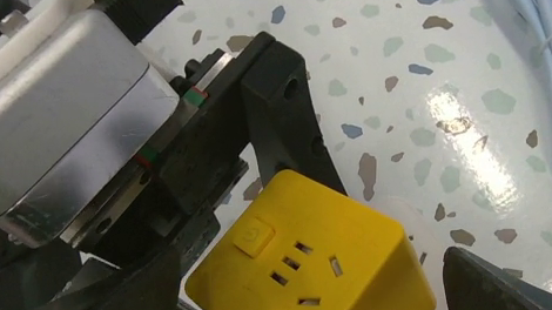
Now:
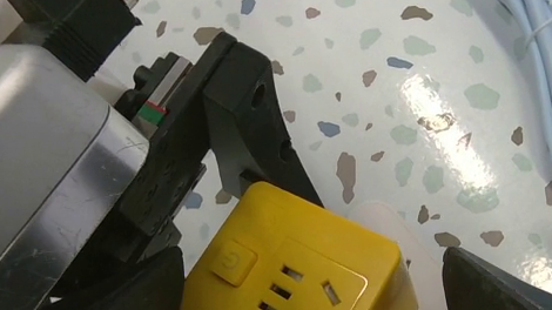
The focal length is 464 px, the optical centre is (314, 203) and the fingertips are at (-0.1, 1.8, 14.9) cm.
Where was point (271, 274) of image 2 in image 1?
[285, 248]
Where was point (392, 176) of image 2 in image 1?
[411, 176]
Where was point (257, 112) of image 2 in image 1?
[290, 104]
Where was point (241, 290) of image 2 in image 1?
[257, 261]
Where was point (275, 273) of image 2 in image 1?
[289, 247]
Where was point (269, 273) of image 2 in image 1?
[283, 247]
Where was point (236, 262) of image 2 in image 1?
[256, 236]
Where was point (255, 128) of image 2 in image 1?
[287, 119]
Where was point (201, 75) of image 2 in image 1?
[240, 67]
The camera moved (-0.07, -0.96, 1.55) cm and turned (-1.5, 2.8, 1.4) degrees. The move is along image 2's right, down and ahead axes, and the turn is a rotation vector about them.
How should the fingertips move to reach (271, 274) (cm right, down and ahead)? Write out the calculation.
Match in image 1: (285, 248)
Lens distortion: small
With the camera's turn undone = (285, 248) rotated by (1.5, -2.8, -1.4) degrees = (263, 237)
Disparity in y = 237 - 274 = -37 px
Pixels from centre = 237 - 203 = 34 px
Depth = (focal length · move down - pixels from centre · move ahead) / disparity = (464 · (-0.96) - 34 · 1.55) / (-37) = (-445.44 - 52.7) / (-37) = -498.14 / (-37) = 13.5 cm
Right of the camera = (x - centre x) · depth / focal length = (271 - 314) · 13.5 / 464 = -1.3 cm
Down from the camera = (y - centre y) · depth / focal length = (274 - 203) · 13.5 / 464 = 2.1 cm
From the fingertips = (right, down, depth) - fingertips = (-1.3, 2.1, 13.5) - (-0.1, 1.8, 14.9) = (-1.2, 0.3, -1.4) cm
Is that point where the fingertips would close? yes
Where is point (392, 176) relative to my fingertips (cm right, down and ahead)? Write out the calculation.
Match in image 1: (411, 176)
Lens distortion: small
With the camera's turn undone = (411, 176) rotated by (1.5, -2.8, -1.4) degrees = (387, 162)
Disparity in y = 162 - 176 = -14 px
Pixels from centre = 162 - 203 = -41 px
Depth = (focal length · move down - pixels from centre · move ahead) / disparity = (464 · (-0.96) - (-41) · 1.55) / (-14) = (-445.44 - (-63.55)) / (-14) = -381.89 / (-14) = 27.3 cm
Right of the camera = (x - centre x) · depth / focal length = (392 - 314) · 27.3 / 464 = 4.6 cm
Down from the camera = (y - centre y) · depth / focal length = (176 - 203) · 27.3 / 464 = -1.6 cm
From the fingertips = (right, down, depth) - fingertips = (4.6, -1.6, 27.3) - (-0.1, 1.8, 14.9) = (4.7, -3.4, 12.4) cm
Is that point where the fingertips would close? no
